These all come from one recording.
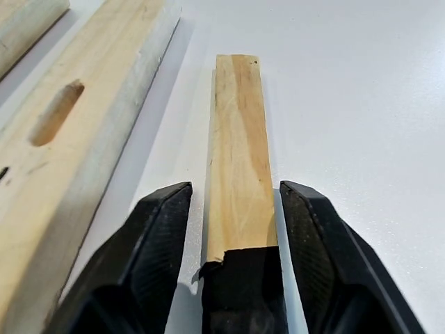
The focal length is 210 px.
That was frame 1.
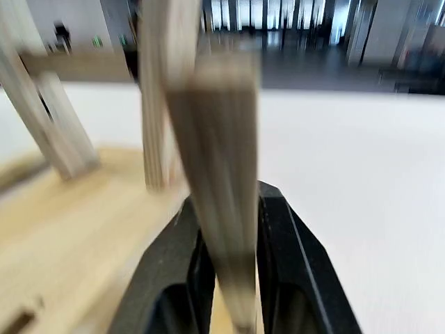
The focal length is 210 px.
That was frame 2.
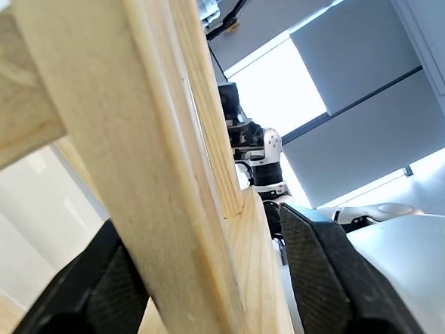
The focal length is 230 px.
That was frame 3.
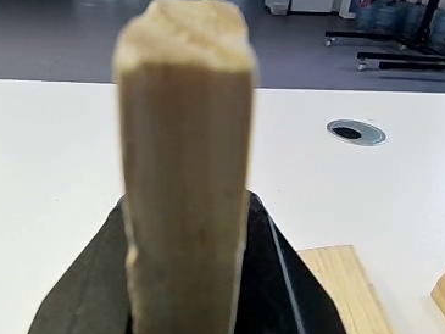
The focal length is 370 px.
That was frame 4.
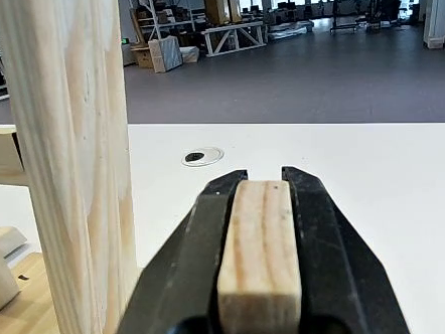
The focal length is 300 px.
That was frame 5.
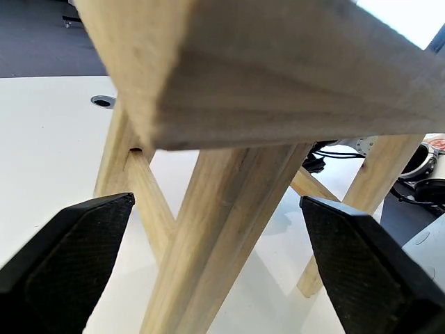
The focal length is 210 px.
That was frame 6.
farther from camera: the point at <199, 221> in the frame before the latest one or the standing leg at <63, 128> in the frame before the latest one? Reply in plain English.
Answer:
The standing leg at <63, 128> in the frame before the latest one, I'd say.
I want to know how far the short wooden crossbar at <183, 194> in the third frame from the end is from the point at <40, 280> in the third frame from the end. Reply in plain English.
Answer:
19.2 cm
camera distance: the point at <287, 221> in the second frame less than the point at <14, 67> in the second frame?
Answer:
yes
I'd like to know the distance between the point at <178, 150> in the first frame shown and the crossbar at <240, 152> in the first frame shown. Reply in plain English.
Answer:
It comes to 4.1 cm.
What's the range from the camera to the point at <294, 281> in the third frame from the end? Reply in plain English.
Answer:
6.4 cm or so.
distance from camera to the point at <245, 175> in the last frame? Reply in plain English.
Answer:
About 6.8 cm.
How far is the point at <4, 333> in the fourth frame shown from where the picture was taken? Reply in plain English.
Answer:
It's about 17.4 cm away.
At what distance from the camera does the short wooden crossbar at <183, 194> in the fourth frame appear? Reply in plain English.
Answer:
Approximately 4.6 cm.
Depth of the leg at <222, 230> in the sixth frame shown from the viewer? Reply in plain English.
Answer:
Estimated at 7.7 cm.
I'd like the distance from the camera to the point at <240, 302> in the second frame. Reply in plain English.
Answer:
Looks like 7.4 cm.
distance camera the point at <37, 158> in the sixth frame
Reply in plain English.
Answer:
Approximately 28.1 cm.
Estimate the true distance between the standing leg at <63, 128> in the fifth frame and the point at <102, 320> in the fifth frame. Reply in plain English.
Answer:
They're about 9.9 cm apart.
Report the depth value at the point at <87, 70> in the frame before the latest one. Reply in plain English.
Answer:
It's roughly 11.2 cm from the lens.
